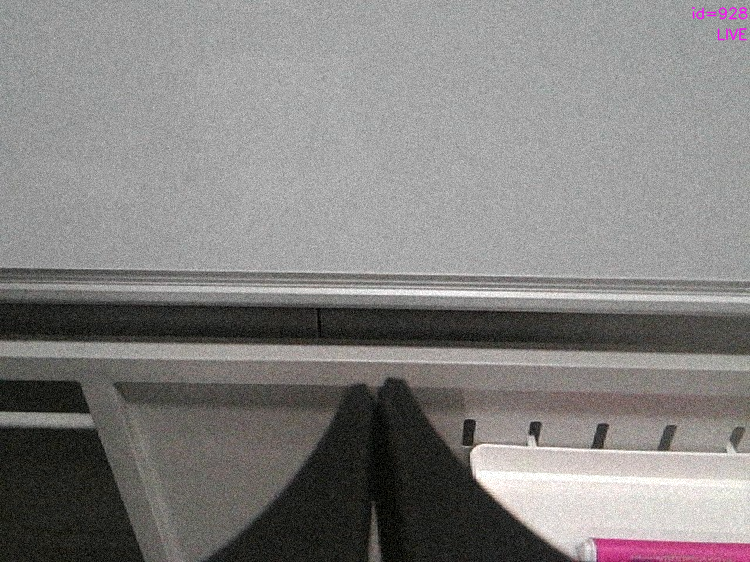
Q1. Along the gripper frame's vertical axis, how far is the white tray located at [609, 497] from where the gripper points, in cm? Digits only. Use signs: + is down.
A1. +19.8

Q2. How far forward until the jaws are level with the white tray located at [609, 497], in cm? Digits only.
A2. 19.7

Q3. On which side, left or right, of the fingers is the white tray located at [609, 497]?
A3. right

